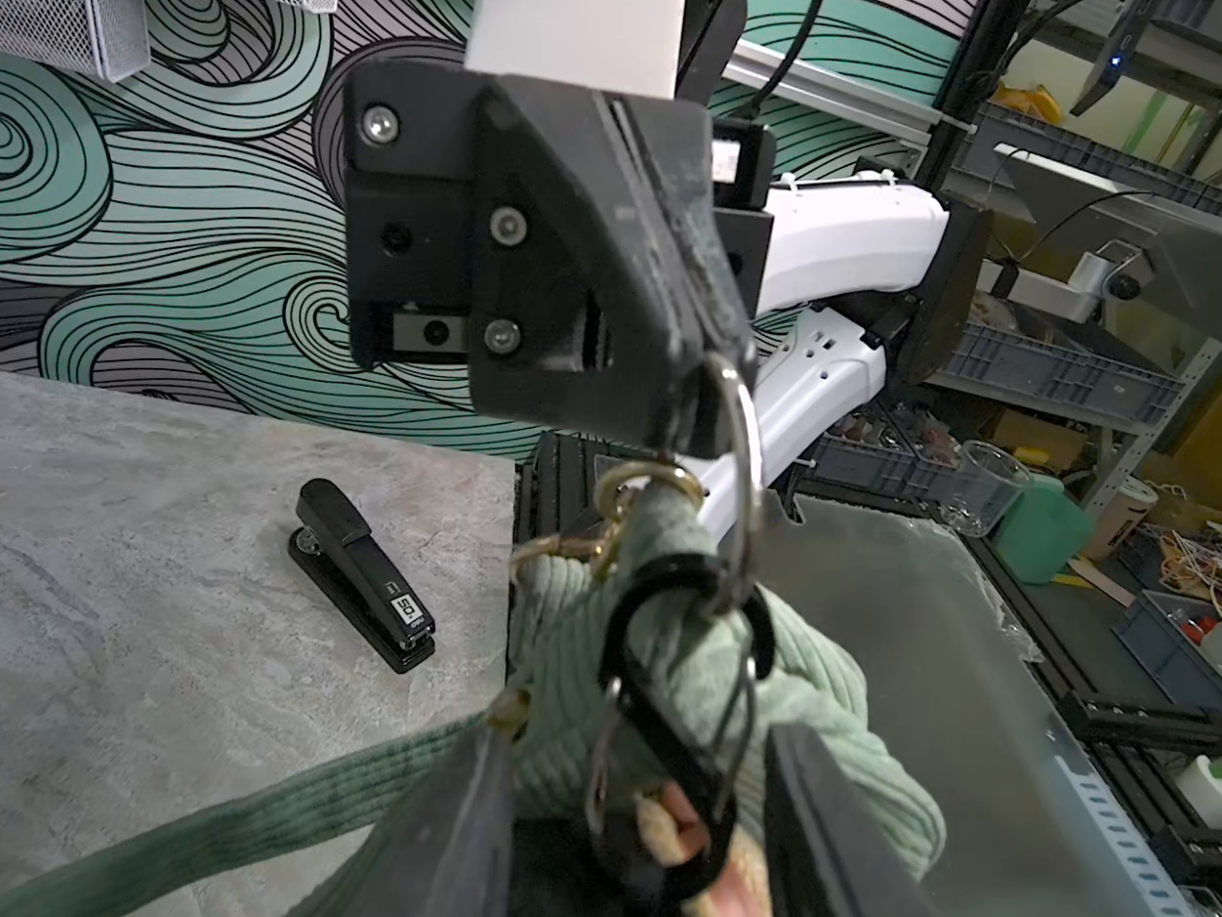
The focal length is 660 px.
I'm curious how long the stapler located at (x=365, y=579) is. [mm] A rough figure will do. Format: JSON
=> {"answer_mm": 150}
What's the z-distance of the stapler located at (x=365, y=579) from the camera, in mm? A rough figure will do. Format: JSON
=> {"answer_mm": 469}
